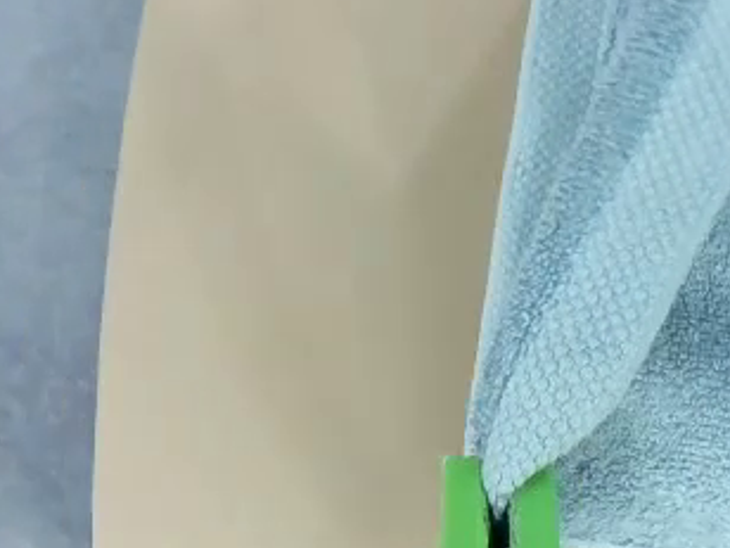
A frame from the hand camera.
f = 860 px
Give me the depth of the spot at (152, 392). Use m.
~0.236 m
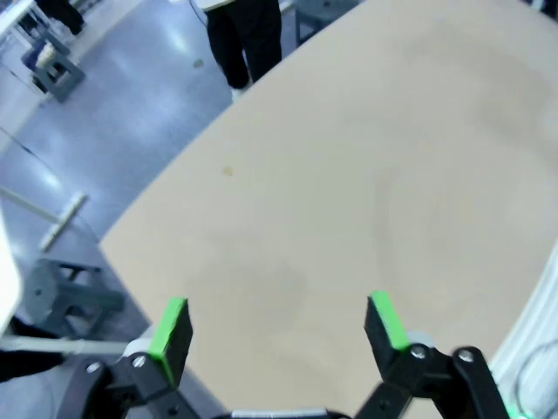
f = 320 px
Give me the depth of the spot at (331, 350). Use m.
~0.387 m
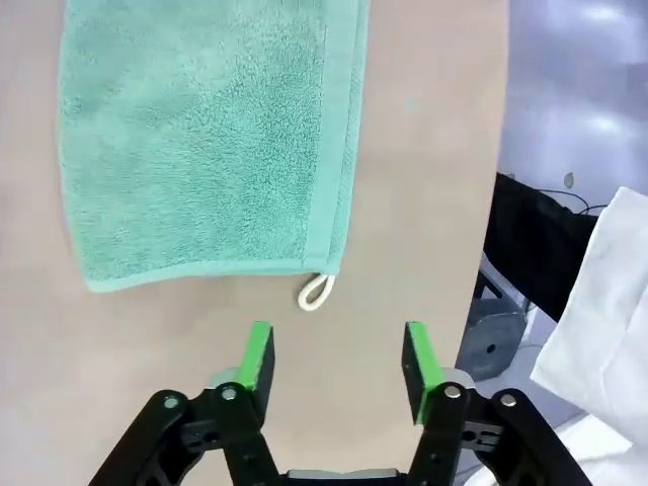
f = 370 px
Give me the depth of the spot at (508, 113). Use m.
~1.246 m
